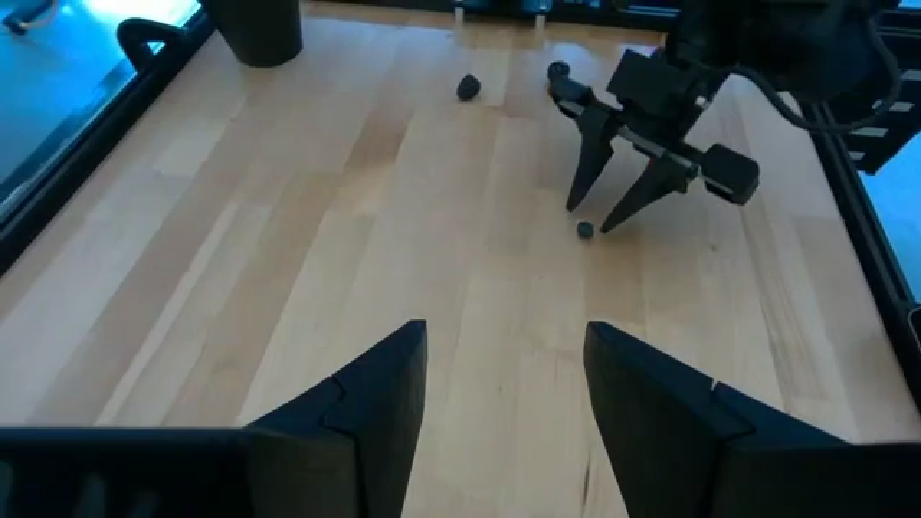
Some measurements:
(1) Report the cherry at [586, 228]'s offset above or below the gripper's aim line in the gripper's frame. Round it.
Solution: Down: 5 centimetres.
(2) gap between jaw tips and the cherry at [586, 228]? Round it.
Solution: 32 centimetres.
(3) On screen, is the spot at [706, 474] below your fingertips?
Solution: Yes.
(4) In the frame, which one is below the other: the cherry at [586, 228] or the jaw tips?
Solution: The jaw tips.
